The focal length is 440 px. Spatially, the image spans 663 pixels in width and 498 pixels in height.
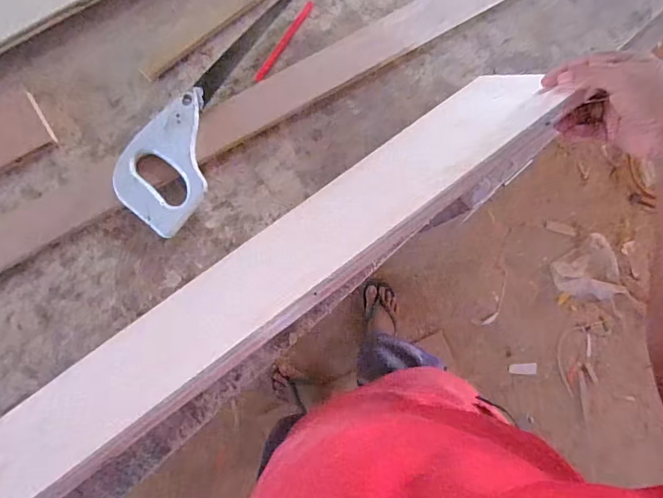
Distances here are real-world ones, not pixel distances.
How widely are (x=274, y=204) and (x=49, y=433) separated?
33.7 cm

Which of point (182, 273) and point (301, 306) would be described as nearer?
point (301, 306)

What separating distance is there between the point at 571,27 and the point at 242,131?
49.4cm

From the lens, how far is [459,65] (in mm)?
605

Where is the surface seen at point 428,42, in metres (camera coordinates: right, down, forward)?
(0.132, -0.279, 0.596)

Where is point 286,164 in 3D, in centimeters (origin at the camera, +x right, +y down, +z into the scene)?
(-5.8, -10.9, 57.5)

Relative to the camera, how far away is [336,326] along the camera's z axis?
4.448ft

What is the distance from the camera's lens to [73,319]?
53.8 cm

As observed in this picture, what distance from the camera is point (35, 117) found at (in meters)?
0.550

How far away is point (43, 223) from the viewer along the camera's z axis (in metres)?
0.544

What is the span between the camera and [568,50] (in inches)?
24.89

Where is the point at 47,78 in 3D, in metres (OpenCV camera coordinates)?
(-0.352, -0.212, 0.555)

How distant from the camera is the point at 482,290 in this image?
56.25 inches

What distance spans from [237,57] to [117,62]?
147mm

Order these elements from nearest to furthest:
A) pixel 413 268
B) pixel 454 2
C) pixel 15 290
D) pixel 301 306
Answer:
pixel 301 306 → pixel 15 290 → pixel 454 2 → pixel 413 268

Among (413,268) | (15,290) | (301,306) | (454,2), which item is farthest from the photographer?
(413,268)

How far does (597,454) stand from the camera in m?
1.351

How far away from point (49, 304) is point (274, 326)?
1.052 feet

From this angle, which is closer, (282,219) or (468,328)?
(282,219)

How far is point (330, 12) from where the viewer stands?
0.599m

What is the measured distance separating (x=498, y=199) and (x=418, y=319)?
476mm

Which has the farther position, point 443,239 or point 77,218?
point 443,239

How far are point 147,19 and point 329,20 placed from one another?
235mm
